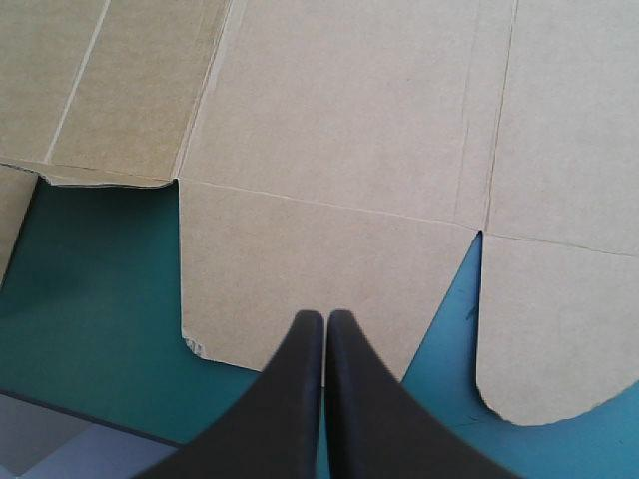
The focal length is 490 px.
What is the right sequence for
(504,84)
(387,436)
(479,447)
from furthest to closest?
1. (504,84)
2. (479,447)
3. (387,436)

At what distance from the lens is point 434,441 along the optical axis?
0.225ft

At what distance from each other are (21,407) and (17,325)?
48 mm

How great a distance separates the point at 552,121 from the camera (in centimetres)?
28.1

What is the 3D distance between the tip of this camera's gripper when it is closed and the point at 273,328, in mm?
156

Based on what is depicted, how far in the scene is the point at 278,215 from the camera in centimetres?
29.2

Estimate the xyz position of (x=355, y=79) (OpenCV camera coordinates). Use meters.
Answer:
(0.024, -0.086, 0.309)

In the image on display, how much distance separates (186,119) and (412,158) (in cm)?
14.8

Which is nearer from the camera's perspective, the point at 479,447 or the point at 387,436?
the point at 387,436

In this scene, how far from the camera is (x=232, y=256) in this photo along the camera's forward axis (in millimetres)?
290

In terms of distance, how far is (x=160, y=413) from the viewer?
0.272 metres

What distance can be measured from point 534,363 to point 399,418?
20.2 cm

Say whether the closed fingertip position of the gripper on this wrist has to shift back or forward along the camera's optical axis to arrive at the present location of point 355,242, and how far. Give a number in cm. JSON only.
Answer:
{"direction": "forward", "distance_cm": 15.7}

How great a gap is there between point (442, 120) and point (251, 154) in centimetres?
11.8

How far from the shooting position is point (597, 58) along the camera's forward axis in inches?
11.30

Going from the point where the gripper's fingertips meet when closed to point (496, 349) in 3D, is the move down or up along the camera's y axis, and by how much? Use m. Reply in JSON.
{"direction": "down", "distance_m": 0.036}

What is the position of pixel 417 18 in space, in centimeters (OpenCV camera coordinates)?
(6.3, -12.5, 31.4)

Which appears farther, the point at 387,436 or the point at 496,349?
the point at 496,349

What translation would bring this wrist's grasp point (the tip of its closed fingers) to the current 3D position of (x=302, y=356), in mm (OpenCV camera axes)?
(-4, -5, -28)

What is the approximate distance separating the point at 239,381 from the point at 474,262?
143mm

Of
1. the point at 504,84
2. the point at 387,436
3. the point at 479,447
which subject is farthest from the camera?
the point at 504,84

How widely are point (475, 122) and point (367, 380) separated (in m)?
0.234

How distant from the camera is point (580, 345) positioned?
24.7 cm

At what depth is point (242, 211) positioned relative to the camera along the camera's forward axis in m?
0.297

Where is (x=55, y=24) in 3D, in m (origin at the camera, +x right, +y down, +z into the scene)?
(-0.193, -0.141, 0.366)

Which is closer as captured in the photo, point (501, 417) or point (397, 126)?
point (501, 417)

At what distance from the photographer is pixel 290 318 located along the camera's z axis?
0.897 feet
